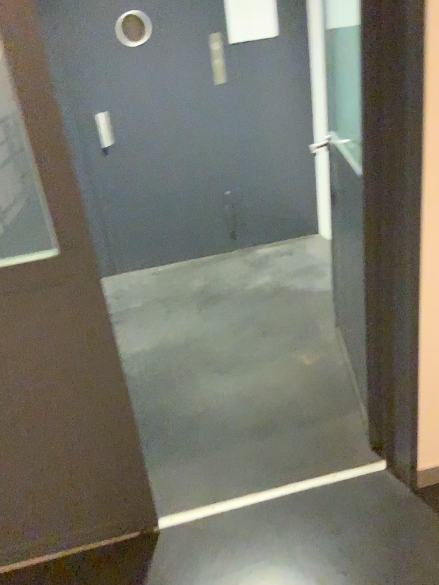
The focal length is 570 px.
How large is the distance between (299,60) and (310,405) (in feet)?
7.87

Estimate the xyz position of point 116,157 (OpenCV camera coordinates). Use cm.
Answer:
(-68, -89, 375)

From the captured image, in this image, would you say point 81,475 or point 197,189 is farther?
point 197,189

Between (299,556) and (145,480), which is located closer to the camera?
(299,556)

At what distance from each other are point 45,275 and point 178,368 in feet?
4.55

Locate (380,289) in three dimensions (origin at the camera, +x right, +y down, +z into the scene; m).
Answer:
(0.53, -0.01, 1.89)

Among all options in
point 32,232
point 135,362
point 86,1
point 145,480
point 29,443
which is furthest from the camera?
point 86,1

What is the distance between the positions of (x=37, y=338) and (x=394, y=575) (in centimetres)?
125

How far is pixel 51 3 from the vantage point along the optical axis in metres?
3.29

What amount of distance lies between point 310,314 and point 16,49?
221 centimetres

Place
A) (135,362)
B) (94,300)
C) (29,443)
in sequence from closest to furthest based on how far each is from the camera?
(94,300), (29,443), (135,362)

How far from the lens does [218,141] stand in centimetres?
384

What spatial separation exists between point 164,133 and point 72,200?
7.93ft

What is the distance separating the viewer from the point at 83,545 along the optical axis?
1.94m

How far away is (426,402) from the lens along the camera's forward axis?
1.84 m

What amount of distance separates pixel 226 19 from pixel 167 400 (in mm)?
2382

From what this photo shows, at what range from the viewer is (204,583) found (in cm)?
175

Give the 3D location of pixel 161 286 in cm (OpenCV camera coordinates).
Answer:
(-38, -4, 373)

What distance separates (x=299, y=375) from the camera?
8.68 ft

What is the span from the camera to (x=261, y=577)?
1.74 m

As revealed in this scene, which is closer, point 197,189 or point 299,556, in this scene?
point 299,556

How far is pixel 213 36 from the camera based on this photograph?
355 cm

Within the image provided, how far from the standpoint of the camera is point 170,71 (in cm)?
359
